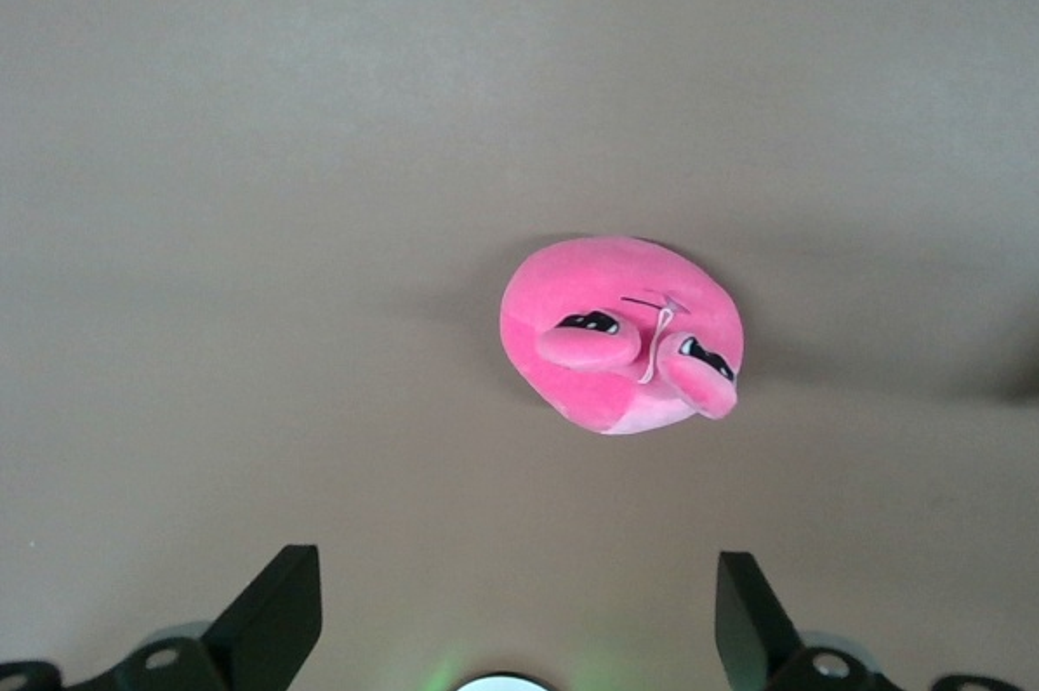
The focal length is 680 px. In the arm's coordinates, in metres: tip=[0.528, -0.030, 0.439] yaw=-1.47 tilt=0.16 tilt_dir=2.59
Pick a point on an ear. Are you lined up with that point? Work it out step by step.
Ear: pixel (685, 365)
Going straight down, the gripper lands at: (583, 358)
Offset right in the picture: about 0.060 m
Offset up in the picture: about -0.008 m
Picture right, in the arm's axes = (cos(yaw), sin(yaw)) = (cos(-1.47), sin(-1.47)) = (0.101, -0.995)
Picture up, in the arm's axes = (-sin(yaw), cos(yaw)) = (0.995, 0.101)
Move = offset right * picture right + offset up * picture up = 0.060 * (0.101, -0.995) + (-0.008) * (0.995, 0.101) = (-0.002, -0.061) m
Goal = tip + move = (0.528, -0.030) + (-0.002, -0.061) = (0.526, -0.091) m
Length of the move = sqrt((-0.002)^2 + (-0.061)^2) = 0.061 m
Lined up (within 0.02 m)? 0.061 >= 0.02, so no
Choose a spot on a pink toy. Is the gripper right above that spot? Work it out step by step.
Pink toy: pixel (628, 339)
Going straight down, the gripper lands at: (583, 358)
Offset right in the picture: about 0.026 m
Offset up in the picture: about 0.009 m
Picture right, in the arm's axes = (cos(yaw), sin(yaw)) = (cos(-1.47), sin(-1.47)) = (0.101, -0.995)
Picture up, in the arm's axes = (-sin(yaw), cos(yaw)) = (0.995, 0.101)
Move = offset right * picture right + offset up * picture up = 0.026 * (0.101, -0.995) + 0.009 * (0.995, 0.101) = (0.012, -0.025) m
Goal = tip + move = (0.528, -0.030) + (0.012, -0.025) = (0.540, -0.055) m
Length of the move = sqrt(0.012^2 + (-0.025)^2) = 0.028 m
Lined up (within 0.02 m)? 0.028 >= 0.02, so no
